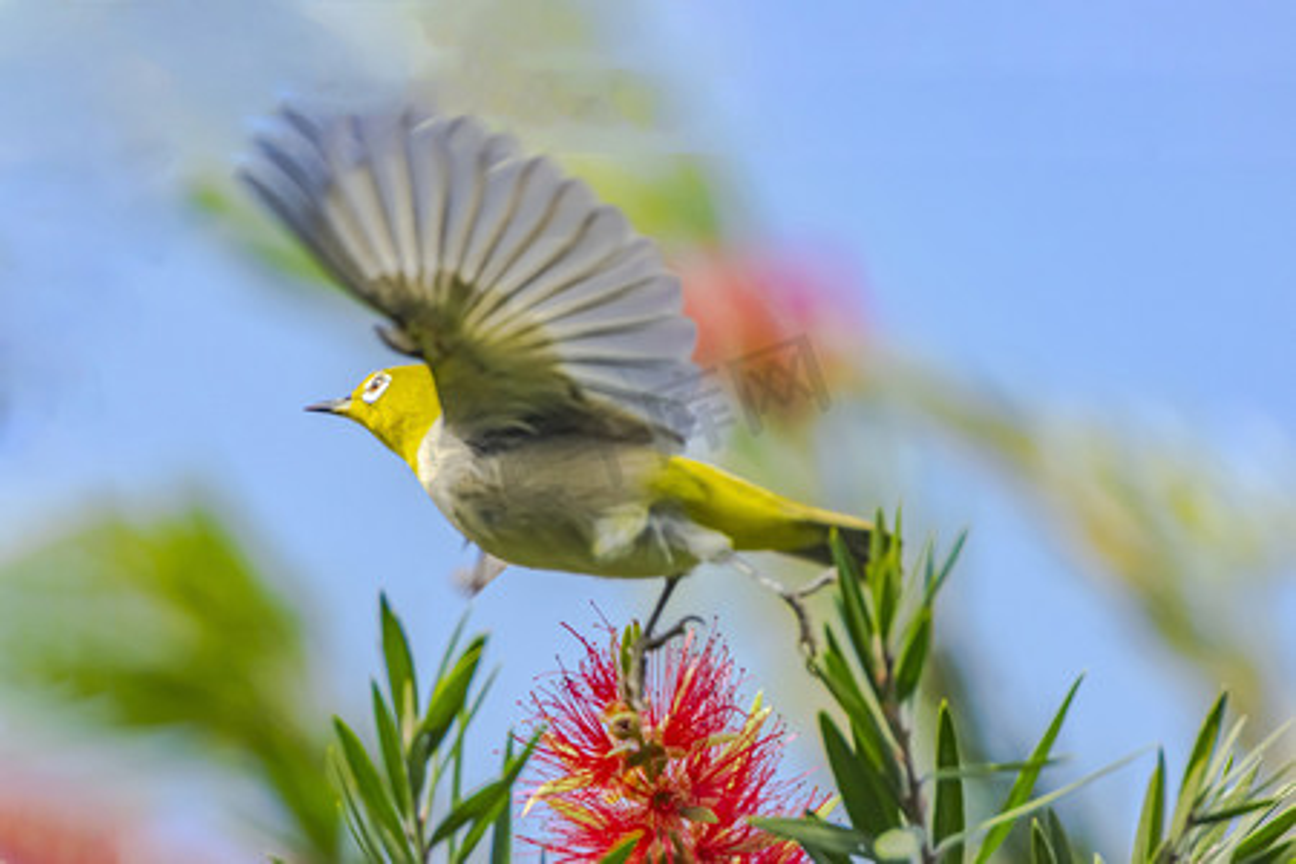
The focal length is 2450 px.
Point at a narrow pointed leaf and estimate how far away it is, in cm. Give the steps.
Location: (1196, 767)
Endpoints: (1173, 836), (1222, 695)
Apparent size = sqrt((1222 - 1173)^2 + (836 - 695)^2) = 149 px
Actual size ≈ 2.8 cm
Distance = focal length * actual size / apparent size = 2450 * 2.8 / 149 = 46.0 cm
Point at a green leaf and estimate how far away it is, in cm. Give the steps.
Location: (859, 712)
Endpoints: (828, 632), (897, 781)
Apparent size = sqrt((897 - 828)^2 + (781 - 632)^2) = 164 px
Actual size ≈ 3.0 cm
Distance = focal length * actual size / apparent size = 2450 * 3.0 / 164 = 44.8 cm
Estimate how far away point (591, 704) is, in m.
0.54
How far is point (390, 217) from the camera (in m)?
0.56
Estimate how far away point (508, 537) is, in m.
0.58
